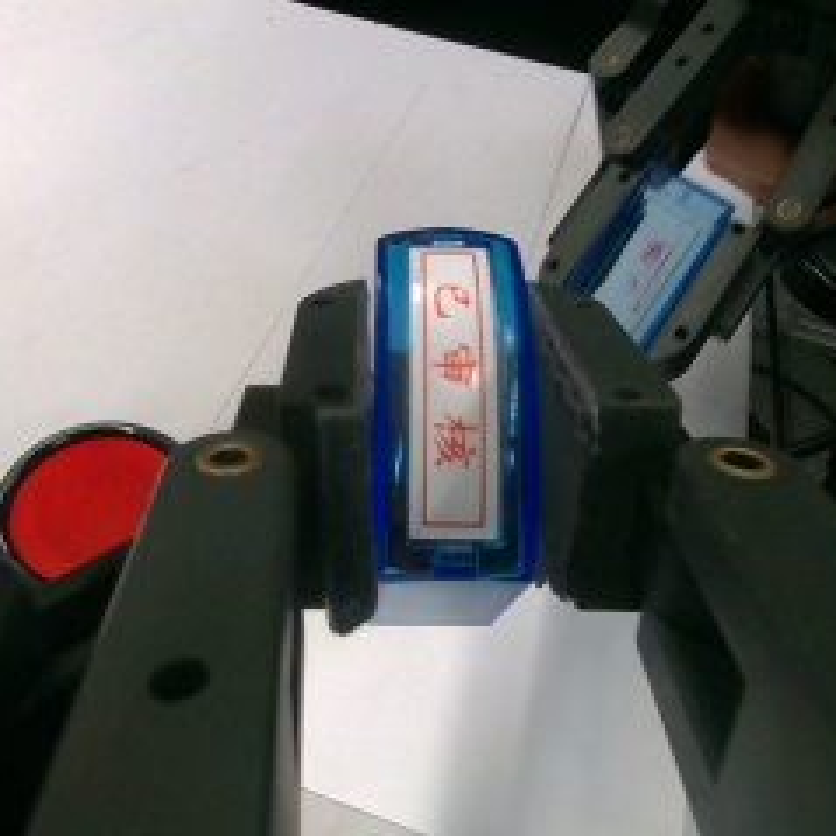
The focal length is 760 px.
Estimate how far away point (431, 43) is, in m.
0.48
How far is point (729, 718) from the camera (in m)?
0.07
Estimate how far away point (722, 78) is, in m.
0.19
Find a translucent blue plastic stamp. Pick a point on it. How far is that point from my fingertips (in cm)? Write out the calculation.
Where the fingertips would meet: at (425, 387), depth ≈ 10.8 cm
Translucent blue plastic stamp: at (456, 452), depth ≈ 10.0 cm
Forward = object depth − fingertip depth = 10.0 − 10.8 = -0.8 cm
Right of the fingertips ≈ 0.4 cm
Down from the fingertips ≈ 0.9 cm
Straight-line distance = √(forward² + right² + down²) = √((-0.8)² + 0.4² + 0.9²) = 1.3 cm
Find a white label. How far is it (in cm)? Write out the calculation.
Location: (456, 365)
Edges: (454, 250), (454, 536)
Span in the image = 536 − 250 = 286 px
Physical span ≈ 4.1 cm
Depth = focal length × physical span ÷ span in the image = 760 × 4.1 ÷ 286 = 10.9 cm
